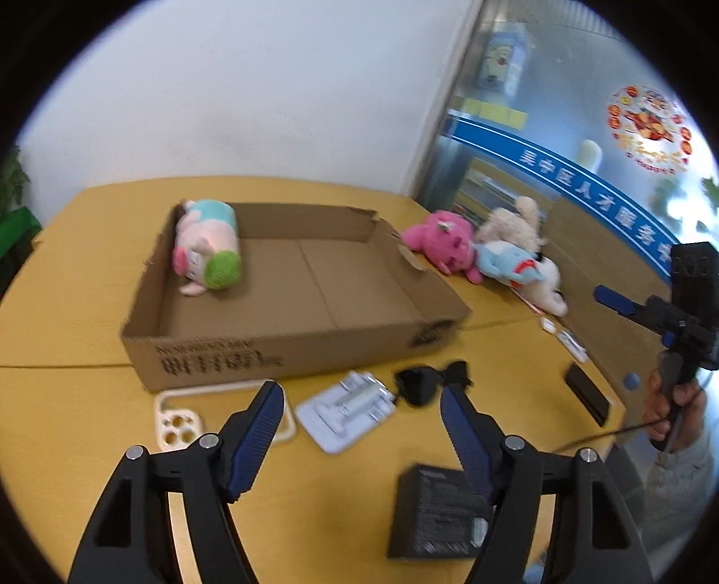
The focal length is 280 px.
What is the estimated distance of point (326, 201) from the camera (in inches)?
31.29

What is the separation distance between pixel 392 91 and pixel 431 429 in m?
1.063

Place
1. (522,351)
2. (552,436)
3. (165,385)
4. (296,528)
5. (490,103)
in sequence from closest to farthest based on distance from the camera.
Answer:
(296,528)
(165,385)
(552,436)
(522,351)
(490,103)

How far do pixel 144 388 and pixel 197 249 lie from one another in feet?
0.584

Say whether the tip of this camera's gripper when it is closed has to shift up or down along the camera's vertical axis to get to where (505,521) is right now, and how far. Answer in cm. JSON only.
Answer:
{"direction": "down", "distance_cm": 1.9}

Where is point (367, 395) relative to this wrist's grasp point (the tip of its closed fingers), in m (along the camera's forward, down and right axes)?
(0.165, 0.059, 0.007)

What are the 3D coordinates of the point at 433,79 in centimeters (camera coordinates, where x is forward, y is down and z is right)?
(77.4, -90.6, 28.5)

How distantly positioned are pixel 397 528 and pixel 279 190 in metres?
0.868

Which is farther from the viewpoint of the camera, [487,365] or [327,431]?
[487,365]

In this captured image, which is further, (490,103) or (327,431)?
(490,103)

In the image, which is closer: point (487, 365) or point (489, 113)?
point (487, 365)

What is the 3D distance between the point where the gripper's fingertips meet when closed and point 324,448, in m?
0.154

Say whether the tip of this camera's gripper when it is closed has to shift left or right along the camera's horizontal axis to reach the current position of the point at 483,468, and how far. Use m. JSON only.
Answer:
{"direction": "right", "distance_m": 0.040}

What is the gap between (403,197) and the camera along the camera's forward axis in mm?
1103

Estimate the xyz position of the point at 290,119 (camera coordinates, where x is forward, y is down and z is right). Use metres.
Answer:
(0.746, -0.641, -0.237)

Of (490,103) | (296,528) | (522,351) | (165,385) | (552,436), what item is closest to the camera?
(296,528)

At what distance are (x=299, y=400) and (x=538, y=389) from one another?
0.412 meters

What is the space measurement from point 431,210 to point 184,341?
1.137m

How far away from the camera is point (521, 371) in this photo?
0.439 metres

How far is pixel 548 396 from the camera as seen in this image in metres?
0.408

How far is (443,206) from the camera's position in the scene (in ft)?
3.512

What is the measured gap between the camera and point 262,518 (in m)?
0.180

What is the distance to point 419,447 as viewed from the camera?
11.13 inches

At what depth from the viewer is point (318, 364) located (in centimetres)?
29.5

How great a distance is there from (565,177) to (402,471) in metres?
0.860

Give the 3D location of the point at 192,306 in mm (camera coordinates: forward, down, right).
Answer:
(326, -5, -230)

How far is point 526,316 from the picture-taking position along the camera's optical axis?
0.612 metres
